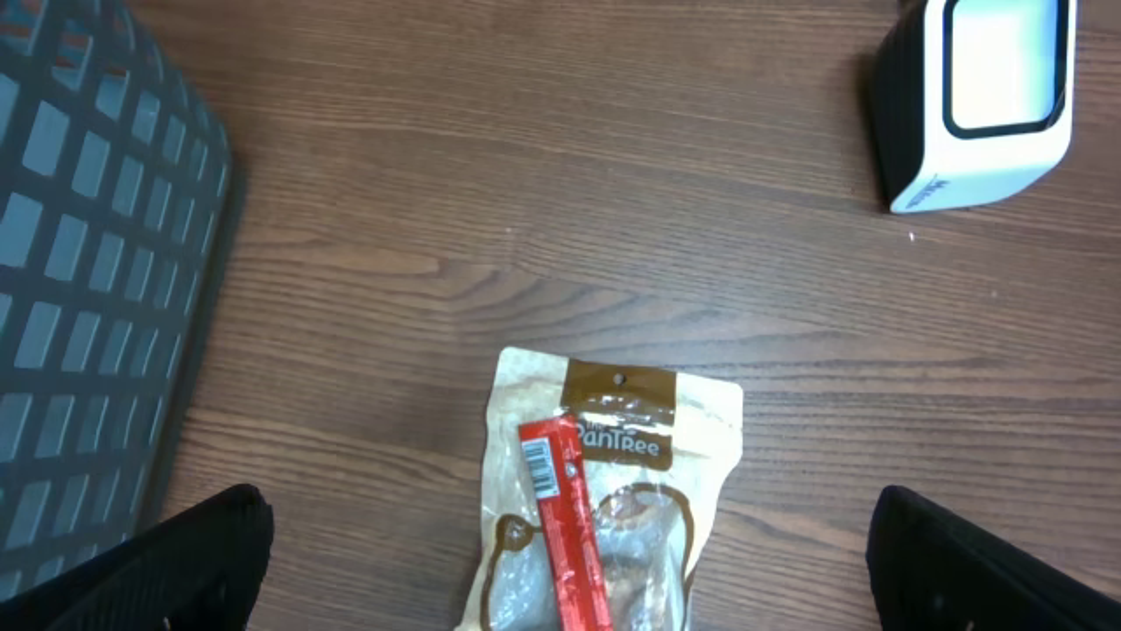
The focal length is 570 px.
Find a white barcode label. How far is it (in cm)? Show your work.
Pixel: (535, 447)
Edge pixels: (534, 439), (548, 497)
Apparent size = sqrt((548 - 534)^2 + (497 - 439)^2) = 60 px
True size ≈ 3.3 cm
Depth = focal length * true size / apparent size = 570 * 3.3 / 60 = 31.4 cm
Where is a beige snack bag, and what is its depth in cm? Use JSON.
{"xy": [659, 418], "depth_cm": 34.6}
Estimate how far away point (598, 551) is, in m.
0.319
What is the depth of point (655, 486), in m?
0.331
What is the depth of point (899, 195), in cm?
36.1
